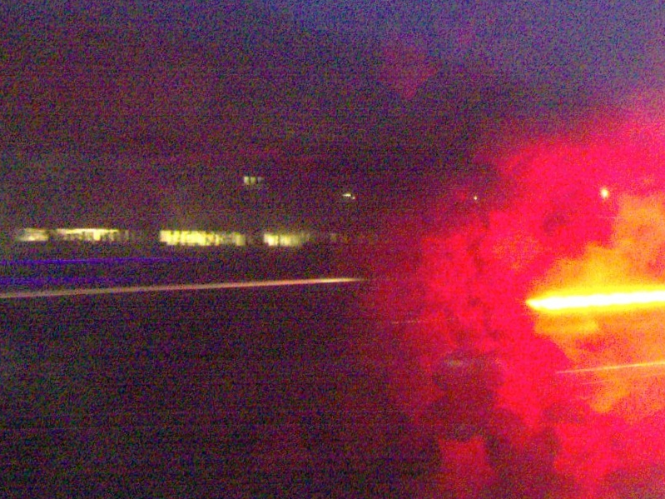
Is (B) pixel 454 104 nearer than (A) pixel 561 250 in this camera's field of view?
No

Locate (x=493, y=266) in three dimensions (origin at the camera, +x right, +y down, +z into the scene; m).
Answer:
(0.65, 0.07, 3.24)

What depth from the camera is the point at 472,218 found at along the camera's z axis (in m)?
3.32

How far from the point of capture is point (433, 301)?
8.61ft

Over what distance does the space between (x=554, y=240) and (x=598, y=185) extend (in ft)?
1.62

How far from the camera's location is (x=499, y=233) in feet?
10.9

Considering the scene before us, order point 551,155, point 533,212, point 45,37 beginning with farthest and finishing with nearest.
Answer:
point 45,37, point 551,155, point 533,212

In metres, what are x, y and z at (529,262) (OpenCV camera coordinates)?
(0.78, 0.05, 3.21)

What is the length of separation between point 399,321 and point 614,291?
3.55ft

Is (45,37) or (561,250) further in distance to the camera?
(45,37)

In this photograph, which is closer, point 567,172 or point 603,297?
point 603,297

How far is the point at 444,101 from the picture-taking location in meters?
29.4

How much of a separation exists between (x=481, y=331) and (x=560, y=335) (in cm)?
34

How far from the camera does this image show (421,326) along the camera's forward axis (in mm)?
2584

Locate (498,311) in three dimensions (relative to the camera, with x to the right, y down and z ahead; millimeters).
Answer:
(574, 202, 2790)

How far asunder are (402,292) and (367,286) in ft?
0.38

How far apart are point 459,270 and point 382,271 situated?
263mm

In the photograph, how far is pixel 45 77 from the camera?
927 inches

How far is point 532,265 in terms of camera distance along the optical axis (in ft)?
10.3

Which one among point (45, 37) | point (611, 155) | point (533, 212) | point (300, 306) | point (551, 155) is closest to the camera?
point (300, 306)

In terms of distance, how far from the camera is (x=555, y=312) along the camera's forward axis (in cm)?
302

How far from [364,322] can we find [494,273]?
2.80 ft

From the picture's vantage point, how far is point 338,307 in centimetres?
262
